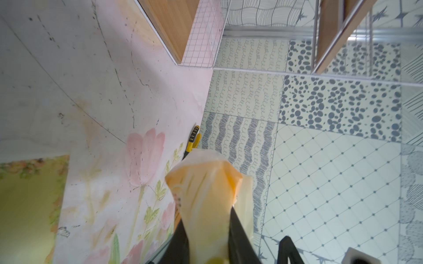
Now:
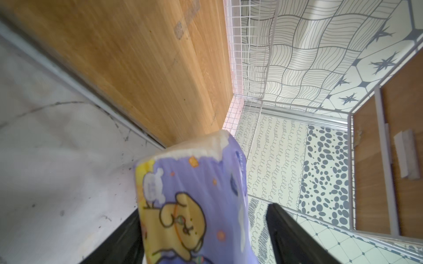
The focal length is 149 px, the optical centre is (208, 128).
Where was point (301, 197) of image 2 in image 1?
[281, 107]
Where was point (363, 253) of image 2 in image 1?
[332, 141]
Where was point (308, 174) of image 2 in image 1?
[289, 86]
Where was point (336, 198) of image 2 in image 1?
[313, 102]
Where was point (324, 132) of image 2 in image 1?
[305, 45]
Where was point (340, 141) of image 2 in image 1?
hidden
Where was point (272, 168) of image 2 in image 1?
[255, 87]
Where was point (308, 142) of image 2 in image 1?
[289, 57]
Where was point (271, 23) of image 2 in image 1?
out of view
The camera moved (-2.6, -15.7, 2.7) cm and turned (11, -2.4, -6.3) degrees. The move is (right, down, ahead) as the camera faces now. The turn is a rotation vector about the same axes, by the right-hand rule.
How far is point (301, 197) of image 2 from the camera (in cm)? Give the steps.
Match in image 1: (281, 107)
Lens distortion: small, but non-square pixels can throw off triangulation
Estimated depth ≈ 50.5 cm
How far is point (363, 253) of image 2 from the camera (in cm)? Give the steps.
Match in image 1: (332, 141)
Lens distortion: small, but non-square pixels can throw off triangulation
Estimated depth ≈ 41.6 cm
